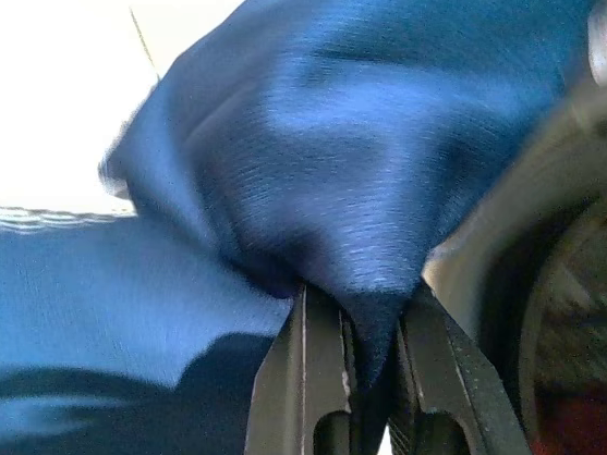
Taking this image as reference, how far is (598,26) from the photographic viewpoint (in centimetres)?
16.6

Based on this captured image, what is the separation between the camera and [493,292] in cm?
28.4

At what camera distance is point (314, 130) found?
0.092 m

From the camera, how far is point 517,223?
0.736 feet

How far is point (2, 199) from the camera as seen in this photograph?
0.848 feet

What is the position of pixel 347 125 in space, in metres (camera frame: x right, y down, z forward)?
(0.009, -0.022, 0.091)

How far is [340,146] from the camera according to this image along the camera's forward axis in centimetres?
9.1

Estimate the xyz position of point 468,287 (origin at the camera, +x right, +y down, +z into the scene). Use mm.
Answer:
(109, 40, 277)

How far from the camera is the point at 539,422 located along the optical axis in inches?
12.56

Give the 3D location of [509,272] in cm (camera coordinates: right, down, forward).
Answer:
(13.5, 3.0, 27.4)

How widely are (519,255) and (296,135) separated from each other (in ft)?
0.709

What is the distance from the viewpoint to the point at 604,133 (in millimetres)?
170

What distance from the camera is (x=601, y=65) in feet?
0.550
